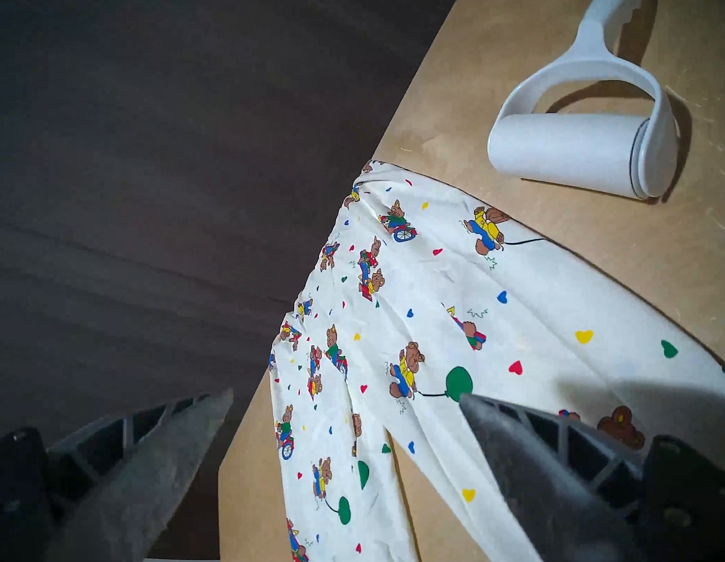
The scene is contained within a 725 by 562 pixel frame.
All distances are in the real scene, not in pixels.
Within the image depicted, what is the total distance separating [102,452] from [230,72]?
3.478ft

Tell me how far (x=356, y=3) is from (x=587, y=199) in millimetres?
961

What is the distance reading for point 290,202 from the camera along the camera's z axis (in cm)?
113.1

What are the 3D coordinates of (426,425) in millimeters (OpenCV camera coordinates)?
(50, 110, 253)

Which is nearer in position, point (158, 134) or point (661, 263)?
point (661, 263)

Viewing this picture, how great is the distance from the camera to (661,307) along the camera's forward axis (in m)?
0.155

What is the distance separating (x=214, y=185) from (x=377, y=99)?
570 mm

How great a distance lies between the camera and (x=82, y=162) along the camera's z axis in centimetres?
86.8

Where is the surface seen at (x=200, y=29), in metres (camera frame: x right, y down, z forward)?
(-0.416, -0.662, 0.791)

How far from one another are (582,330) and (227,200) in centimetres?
108.3

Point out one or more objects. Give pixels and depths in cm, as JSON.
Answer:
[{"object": "white lint roller", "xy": [581, 149], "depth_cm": 17.4}]

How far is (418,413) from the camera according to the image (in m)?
0.265

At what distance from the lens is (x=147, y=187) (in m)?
0.968

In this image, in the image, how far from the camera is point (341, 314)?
1.333 feet

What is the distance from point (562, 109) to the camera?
0.765 ft

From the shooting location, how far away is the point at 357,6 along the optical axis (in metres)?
0.852

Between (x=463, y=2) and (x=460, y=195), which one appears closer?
(x=460, y=195)
